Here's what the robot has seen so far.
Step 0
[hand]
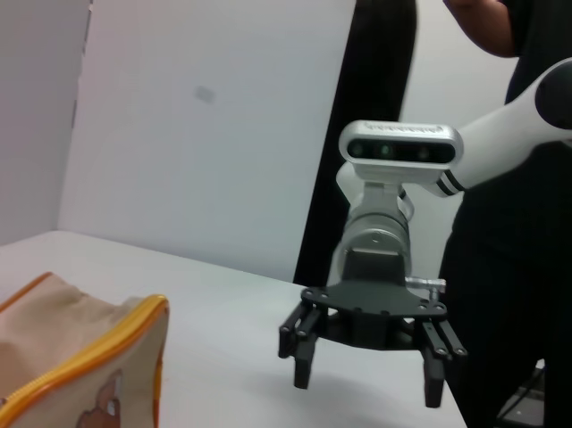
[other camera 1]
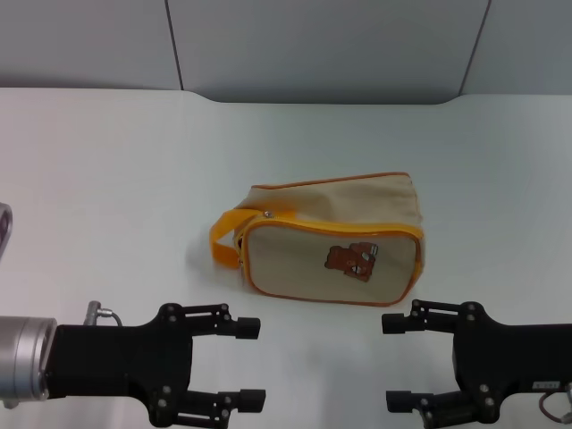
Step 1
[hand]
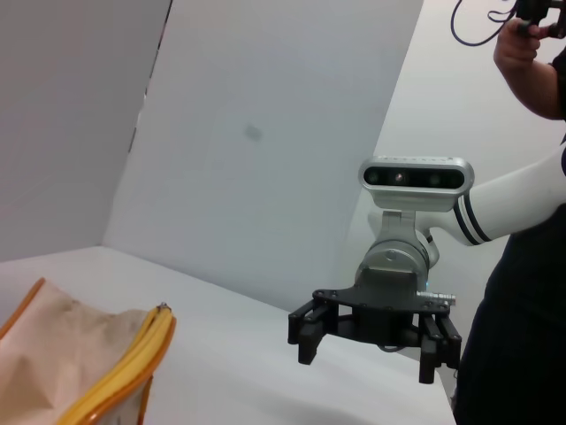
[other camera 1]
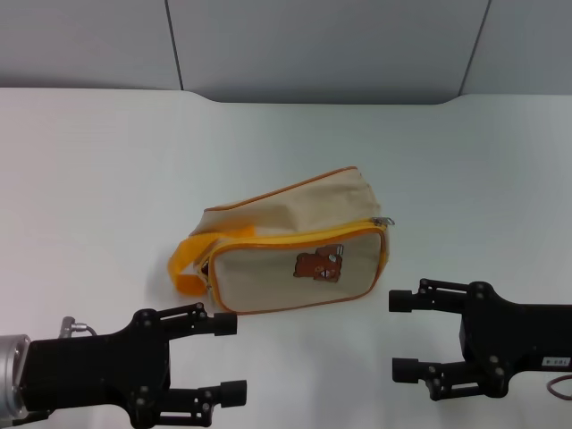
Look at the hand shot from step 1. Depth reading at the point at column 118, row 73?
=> 83.9 cm
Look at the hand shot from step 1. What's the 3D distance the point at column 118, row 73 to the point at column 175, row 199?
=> 22.4 cm
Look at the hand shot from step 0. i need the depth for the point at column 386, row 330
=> 36.8 cm
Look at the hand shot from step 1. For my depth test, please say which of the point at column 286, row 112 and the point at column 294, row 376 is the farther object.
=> the point at column 286, row 112
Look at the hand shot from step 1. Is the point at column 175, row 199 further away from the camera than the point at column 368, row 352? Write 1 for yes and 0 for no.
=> 1
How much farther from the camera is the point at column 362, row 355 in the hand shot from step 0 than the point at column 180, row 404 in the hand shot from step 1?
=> 15.9 cm
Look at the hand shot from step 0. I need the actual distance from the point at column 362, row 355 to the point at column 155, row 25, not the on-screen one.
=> 58.9 cm
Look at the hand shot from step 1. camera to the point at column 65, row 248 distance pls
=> 83.9 cm
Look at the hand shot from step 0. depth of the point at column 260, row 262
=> 88.6 cm
